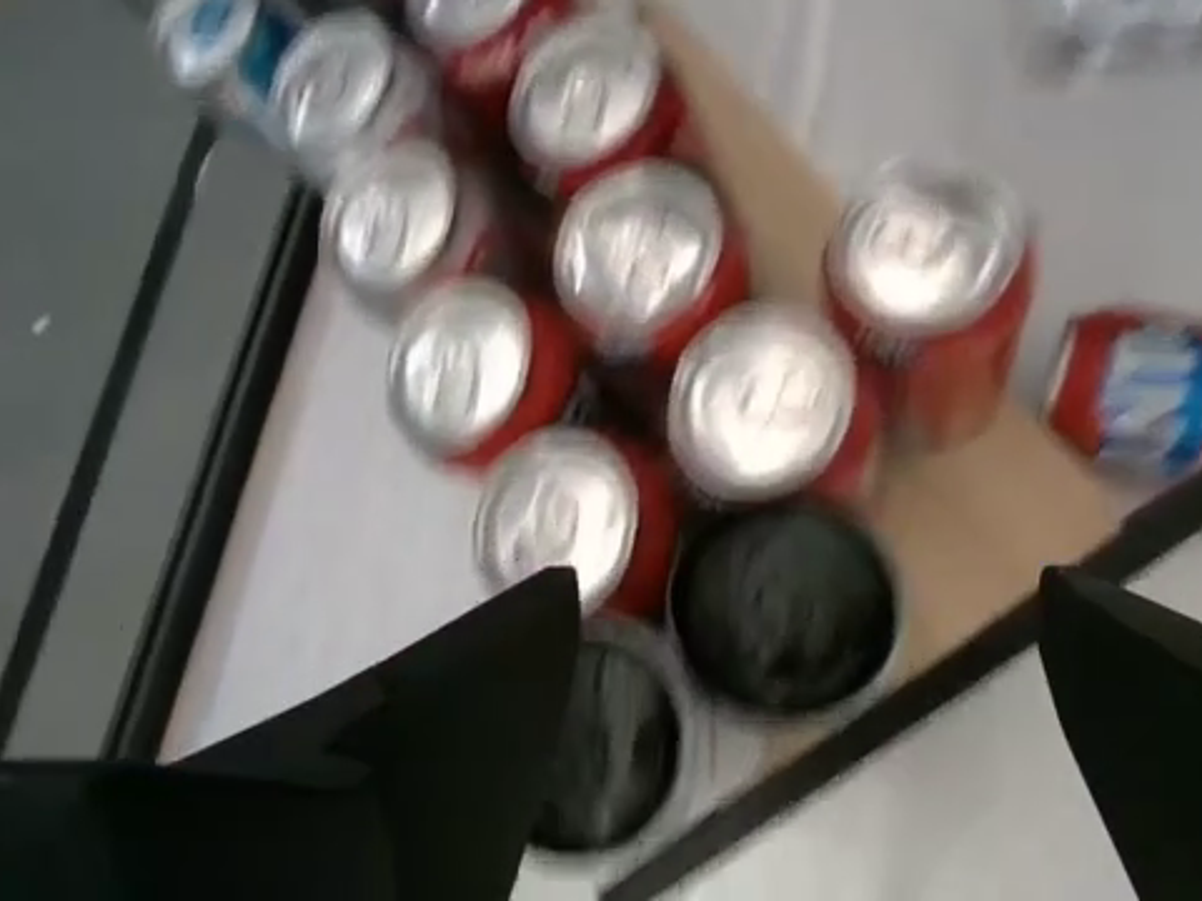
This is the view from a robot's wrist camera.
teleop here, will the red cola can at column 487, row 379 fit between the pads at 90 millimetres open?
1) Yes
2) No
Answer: 1)
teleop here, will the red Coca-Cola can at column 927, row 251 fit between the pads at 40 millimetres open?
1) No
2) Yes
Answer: 1)
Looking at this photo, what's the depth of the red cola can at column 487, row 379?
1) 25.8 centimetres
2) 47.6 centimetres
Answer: 1)
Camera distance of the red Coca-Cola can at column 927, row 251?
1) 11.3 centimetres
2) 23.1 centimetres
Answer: 2)
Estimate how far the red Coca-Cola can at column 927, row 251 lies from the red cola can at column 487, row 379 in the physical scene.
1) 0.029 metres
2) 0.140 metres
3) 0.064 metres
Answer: 2)
